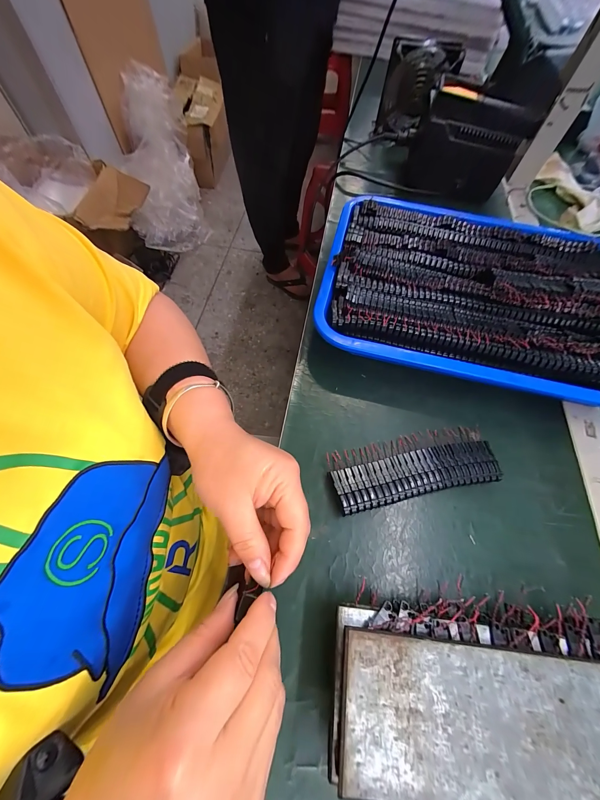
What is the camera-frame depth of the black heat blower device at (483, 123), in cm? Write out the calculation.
Edge pixels: (536, 55), (456, 200)
True span parallel to the image plane: about 24.7 cm
Span in the image = sqrt((536 - 456)^2 + (200 - 55)^2) = 166 px
Focal length: about 290 px
Distance = focal length * true span / span in the image = 290 * 24.7 / 166 = 43.2 cm
